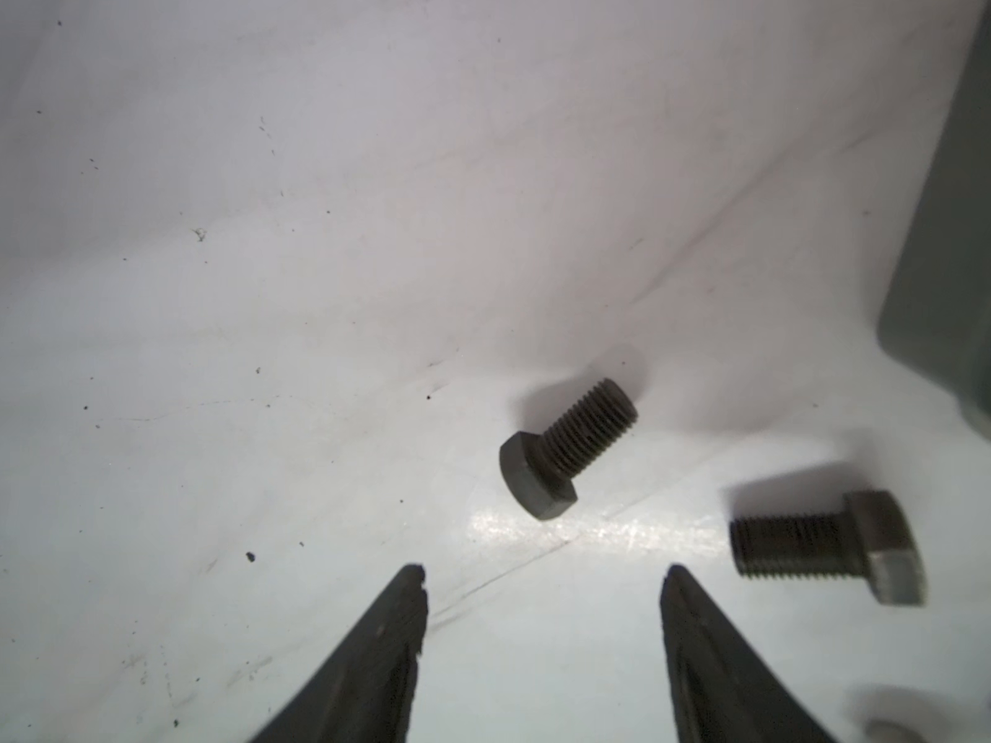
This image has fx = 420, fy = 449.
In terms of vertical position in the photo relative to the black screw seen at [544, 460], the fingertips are further down.
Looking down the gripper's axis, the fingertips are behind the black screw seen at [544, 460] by 3cm.
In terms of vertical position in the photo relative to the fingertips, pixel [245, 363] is further up.
